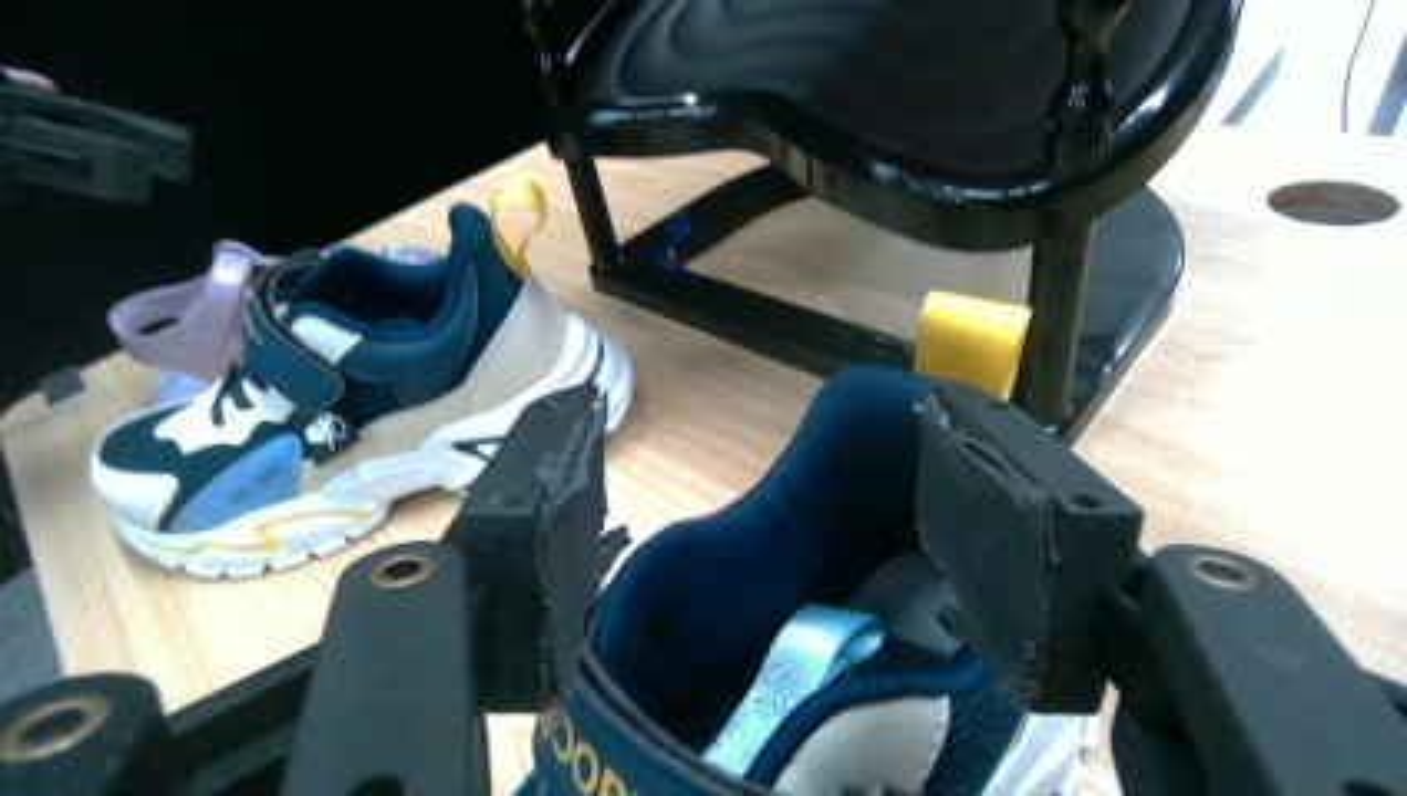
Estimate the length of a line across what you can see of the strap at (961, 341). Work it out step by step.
Physical size ≈ 2.0 cm
Edges: (917, 332), (1021, 354)
Size in pixels = sqrt((1021 - 917)^2 + (354 - 332)^2) = 106 px
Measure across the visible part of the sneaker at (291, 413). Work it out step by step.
Physical size ≈ 19.6 cm
Edges: (99, 500), (551, 298)
Size in pixels = sqrt((551 - 99)^2 + (500 - 298)^2) = 495 px
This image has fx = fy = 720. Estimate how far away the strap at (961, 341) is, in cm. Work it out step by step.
Distance from the camera = focal length * physical size / size in pixels = 720 * 2.0 / 106 = 13.6 cm
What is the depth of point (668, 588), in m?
0.142
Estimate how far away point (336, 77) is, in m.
0.624
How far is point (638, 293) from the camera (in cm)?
38.4
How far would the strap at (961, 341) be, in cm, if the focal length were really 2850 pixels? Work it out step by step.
Distance from the camera = focal length * physical size / size in pixels = 2850 * 2.0 / 106 = 53.8 cm
